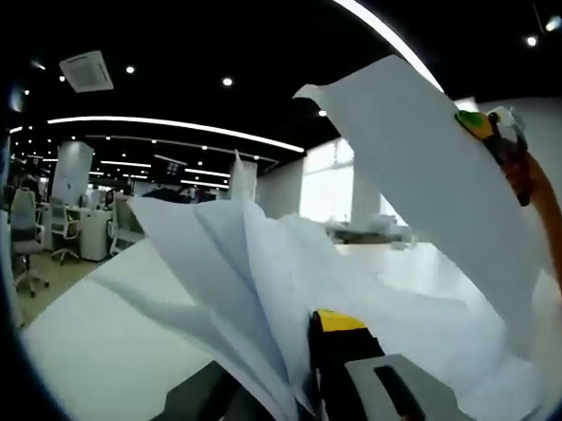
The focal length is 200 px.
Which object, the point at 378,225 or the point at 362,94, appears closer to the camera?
the point at 362,94

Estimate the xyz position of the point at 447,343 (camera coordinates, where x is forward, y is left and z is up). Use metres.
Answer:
(0.126, -0.182, -0.153)

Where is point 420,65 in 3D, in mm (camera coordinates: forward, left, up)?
(1264, -1357, 1537)

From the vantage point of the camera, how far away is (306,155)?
197.94 inches

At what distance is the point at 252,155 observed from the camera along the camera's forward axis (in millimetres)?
5856

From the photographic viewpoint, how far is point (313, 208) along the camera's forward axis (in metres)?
4.419

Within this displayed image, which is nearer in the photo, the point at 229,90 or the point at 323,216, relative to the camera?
the point at 229,90

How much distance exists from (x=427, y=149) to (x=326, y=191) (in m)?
4.117

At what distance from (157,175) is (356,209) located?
10.560ft

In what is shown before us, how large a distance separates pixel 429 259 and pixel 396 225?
1.916 meters

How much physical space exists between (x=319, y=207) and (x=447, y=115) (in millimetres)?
4190

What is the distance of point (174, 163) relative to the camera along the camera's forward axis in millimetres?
2559

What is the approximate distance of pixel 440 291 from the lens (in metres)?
0.299

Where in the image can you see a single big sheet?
(430, 188)

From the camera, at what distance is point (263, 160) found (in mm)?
6286

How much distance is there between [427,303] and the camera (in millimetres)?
248

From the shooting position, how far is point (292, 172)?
5.512 metres

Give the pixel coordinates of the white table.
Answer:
(88,349)

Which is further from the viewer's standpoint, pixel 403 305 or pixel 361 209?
pixel 361 209
